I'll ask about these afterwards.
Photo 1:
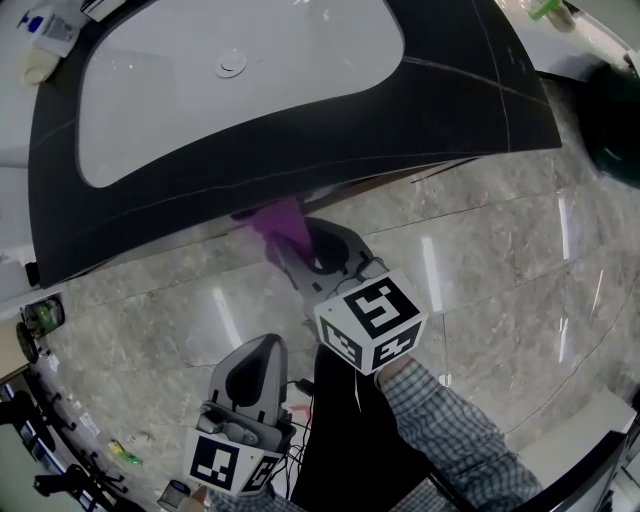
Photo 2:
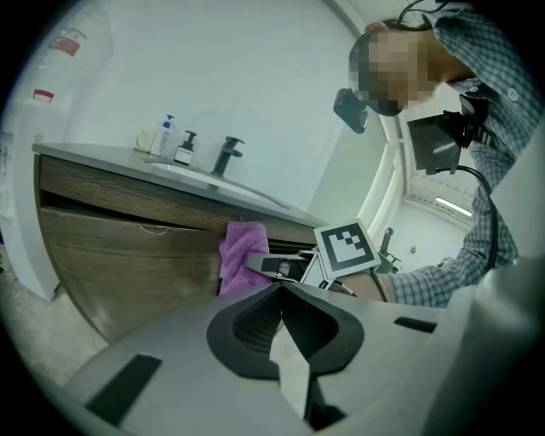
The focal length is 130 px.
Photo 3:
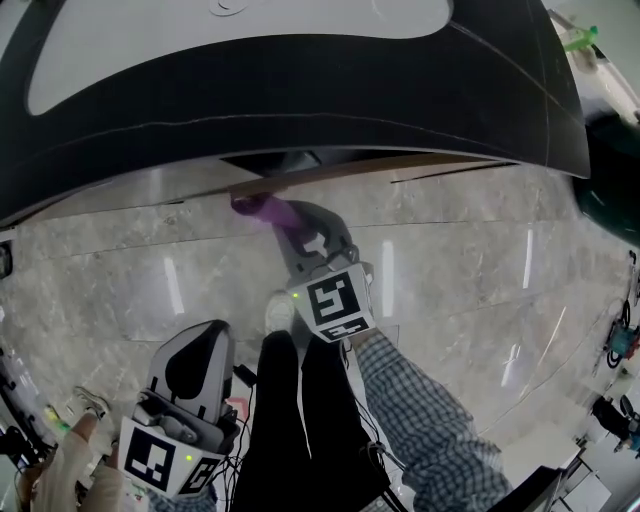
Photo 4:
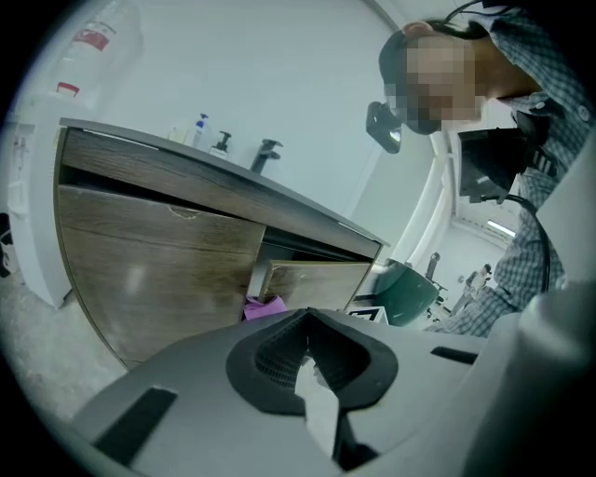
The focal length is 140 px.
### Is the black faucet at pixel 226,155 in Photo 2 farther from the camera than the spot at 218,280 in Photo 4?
yes

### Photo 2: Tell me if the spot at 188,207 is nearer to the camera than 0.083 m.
no

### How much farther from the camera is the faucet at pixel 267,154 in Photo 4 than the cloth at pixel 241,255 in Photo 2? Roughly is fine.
0.26 m

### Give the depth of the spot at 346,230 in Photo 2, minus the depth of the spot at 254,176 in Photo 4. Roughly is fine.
-0.03 m

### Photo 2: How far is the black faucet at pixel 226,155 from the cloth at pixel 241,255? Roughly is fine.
0.48 m

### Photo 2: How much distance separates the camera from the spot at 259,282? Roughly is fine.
0.20 m

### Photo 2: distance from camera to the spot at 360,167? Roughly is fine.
1.51 m

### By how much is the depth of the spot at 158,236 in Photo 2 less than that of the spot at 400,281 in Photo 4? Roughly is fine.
1.14 m

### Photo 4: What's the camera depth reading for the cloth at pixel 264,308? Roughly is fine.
0.25 m

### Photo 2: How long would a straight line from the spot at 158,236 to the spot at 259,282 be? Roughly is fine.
0.18 m

